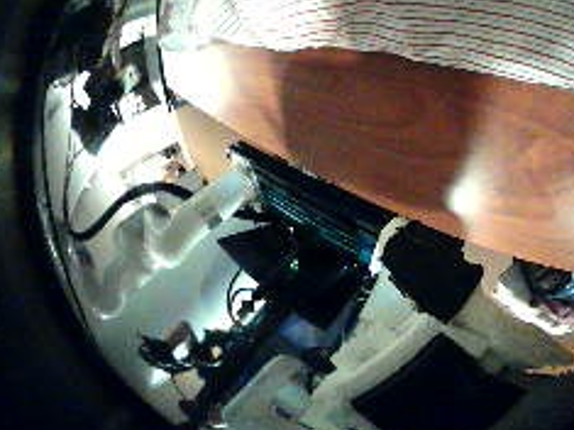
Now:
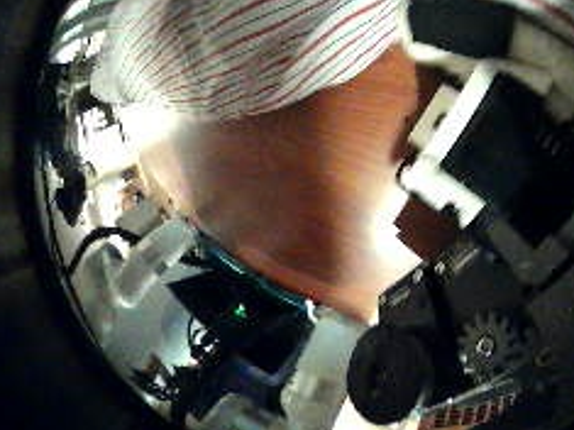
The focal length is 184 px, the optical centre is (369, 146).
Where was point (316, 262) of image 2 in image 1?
[453, 147]
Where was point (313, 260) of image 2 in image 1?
[452, 144]
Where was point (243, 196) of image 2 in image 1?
[386, 82]
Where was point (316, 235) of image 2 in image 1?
[467, 108]
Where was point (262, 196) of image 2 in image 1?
[415, 75]
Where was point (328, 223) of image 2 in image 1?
[484, 91]
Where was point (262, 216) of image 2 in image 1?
[406, 100]
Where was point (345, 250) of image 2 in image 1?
[492, 121]
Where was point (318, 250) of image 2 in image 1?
[463, 127]
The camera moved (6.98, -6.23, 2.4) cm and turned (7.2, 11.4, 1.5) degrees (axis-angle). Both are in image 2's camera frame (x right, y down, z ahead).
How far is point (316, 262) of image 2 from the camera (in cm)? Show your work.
In image 1: (453, 147)
Lens distortion: too large to triangulate
Estimated depth ≈ 10.8 cm
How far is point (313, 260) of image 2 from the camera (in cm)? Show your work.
In image 1: (452, 144)
Lens distortion: too large to triangulate
Estimated depth ≈ 10.8 cm
